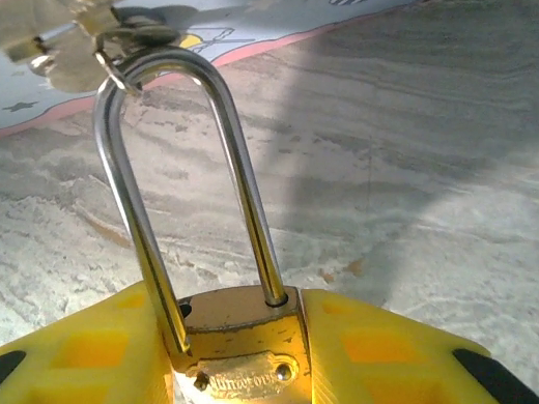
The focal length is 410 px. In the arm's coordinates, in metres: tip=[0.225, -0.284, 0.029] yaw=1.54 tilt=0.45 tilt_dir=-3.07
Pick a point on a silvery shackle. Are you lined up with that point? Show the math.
Silvery shackle: at (251, 212)
Going straight down, the gripper lands at: (235, 310)
Gap right in the picture ≈ 0.003 m
Gap up in the picture ≈ 0.025 m
Picture right, in the arm's axes = (cos(yaw), sin(yaw)) = (cos(1.54), sin(1.54)) = (0.031, 1.000)
Picture up, in the arm's axes = (-sin(yaw), cos(yaw)) = (-1.000, 0.031)
Move = gap right * picture right + gap up * picture up = 0.003 * (0.031, 1.000) + 0.025 * (-1.000, 0.031) = (-0.025, 0.004) m
Target = tip + move = (0.225, -0.284) + (-0.025, 0.004) = (0.200, -0.280) m
Distance to move = sqrt((-0.025)^2 + 0.004^2) = 0.025 m
Lined up (within 0.02 m)? 0.025 >= 0.02, so no
